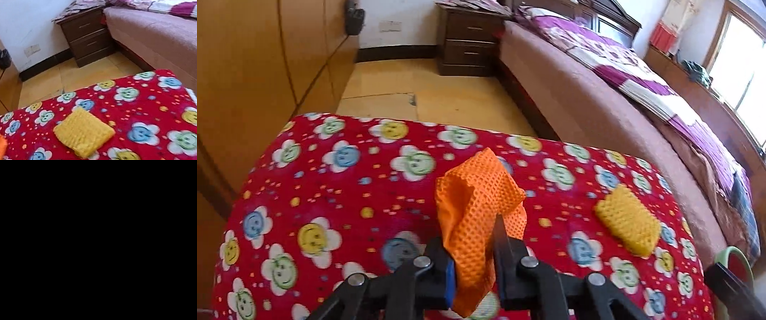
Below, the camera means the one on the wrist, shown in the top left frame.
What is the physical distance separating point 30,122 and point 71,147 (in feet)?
0.41

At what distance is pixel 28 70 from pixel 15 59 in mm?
203

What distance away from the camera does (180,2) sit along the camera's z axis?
3.211 ft

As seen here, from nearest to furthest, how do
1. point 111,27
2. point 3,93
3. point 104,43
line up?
point 3,93 < point 111,27 < point 104,43

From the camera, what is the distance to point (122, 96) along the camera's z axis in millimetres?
272

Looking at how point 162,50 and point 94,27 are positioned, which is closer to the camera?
point 162,50

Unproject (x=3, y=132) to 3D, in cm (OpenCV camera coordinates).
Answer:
(-18.7, 9.4, 29.7)

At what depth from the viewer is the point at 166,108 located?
0.22 meters

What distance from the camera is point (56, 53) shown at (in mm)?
1938

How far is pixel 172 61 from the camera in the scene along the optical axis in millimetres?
825

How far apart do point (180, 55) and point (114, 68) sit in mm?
812

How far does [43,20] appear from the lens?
1750 millimetres

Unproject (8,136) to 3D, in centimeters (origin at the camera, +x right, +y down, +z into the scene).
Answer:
(-16.7, 9.6, 28.1)

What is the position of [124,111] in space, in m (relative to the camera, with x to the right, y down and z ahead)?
(0.037, 0.044, 0.242)

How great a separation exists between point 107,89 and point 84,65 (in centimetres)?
145.6

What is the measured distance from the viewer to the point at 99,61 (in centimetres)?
170.5

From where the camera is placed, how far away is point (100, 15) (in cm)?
157.4

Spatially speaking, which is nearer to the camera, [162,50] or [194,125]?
[194,125]

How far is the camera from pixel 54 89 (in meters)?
1.55

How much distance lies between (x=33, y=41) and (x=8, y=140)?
5.618ft

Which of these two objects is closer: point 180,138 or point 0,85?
point 180,138

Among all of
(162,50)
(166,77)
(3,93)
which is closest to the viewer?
(166,77)

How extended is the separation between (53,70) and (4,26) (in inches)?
30.00
